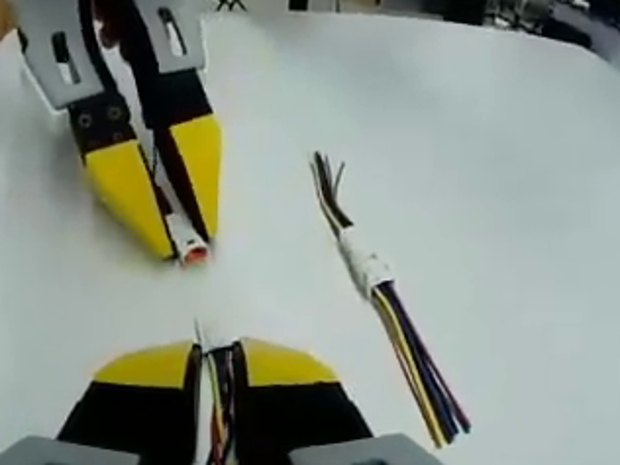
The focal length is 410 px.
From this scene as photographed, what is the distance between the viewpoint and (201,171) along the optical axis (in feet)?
0.515

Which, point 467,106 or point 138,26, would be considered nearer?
point 138,26

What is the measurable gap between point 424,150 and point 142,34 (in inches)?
7.42

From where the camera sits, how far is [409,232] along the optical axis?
20.0cm

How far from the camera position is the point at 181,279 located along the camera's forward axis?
0.514ft

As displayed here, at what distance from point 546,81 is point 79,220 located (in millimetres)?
552

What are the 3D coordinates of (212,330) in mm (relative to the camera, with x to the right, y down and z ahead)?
(-33, 36, 142)

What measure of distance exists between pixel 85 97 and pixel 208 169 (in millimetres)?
57

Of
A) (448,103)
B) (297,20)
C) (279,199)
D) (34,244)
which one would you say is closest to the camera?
(34,244)

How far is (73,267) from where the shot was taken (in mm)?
148

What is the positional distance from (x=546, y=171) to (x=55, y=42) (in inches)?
12.44

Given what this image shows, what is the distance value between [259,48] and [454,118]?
0.201m

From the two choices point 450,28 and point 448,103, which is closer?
point 448,103

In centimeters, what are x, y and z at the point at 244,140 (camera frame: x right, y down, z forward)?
(-3.9, -5.5, 24.1)

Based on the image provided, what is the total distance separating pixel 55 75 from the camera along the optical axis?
0.130 meters

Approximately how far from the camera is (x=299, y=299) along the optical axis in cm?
16.0

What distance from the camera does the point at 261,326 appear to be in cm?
14.8

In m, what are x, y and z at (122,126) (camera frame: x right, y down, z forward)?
(-0.070, -0.040, 0.142)

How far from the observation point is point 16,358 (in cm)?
11.3

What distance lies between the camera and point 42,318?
0.127 m

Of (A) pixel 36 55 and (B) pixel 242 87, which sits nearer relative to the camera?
(A) pixel 36 55

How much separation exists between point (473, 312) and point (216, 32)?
0.387 meters

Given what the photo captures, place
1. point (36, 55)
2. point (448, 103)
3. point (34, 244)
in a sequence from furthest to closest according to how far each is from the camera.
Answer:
point (448, 103) → point (34, 244) → point (36, 55)
